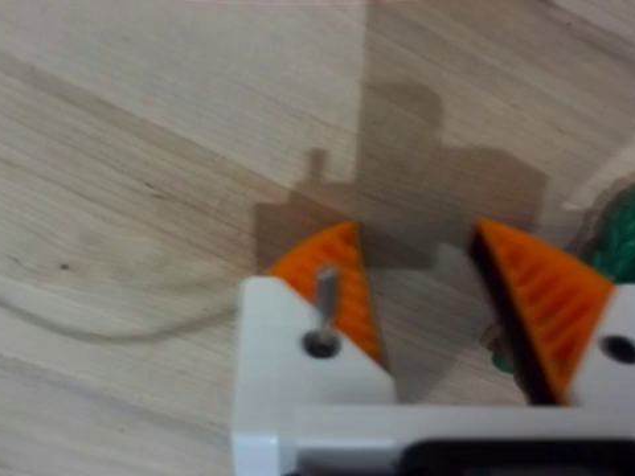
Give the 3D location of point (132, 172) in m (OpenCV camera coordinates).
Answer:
(-0.063, -0.022, 0.162)

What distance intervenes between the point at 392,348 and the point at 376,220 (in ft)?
0.200

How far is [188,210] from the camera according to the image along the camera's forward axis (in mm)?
170

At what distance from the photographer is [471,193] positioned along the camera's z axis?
16.9 centimetres

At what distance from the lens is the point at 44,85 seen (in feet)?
0.485

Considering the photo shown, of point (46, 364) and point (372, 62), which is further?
point (46, 364)

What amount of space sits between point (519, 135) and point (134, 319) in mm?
158

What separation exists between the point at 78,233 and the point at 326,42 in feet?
0.358

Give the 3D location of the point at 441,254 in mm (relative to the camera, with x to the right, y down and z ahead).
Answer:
(46, 6, 180)

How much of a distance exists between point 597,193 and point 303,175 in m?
0.101

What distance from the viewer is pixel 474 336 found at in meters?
0.199

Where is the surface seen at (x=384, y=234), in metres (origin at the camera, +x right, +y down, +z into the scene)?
(0.024, -0.001, 0.176)

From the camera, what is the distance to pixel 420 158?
0.163 m

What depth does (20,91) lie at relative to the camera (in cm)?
14.8

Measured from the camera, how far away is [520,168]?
16.5 cm

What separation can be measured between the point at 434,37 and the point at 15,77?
0.129m

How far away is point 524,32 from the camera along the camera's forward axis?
14.5 centimetres

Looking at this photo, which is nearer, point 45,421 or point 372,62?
point 372,62

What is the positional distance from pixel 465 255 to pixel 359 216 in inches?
1.70

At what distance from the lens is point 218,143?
6.23 inches

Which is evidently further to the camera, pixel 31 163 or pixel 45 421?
pixel 45 421
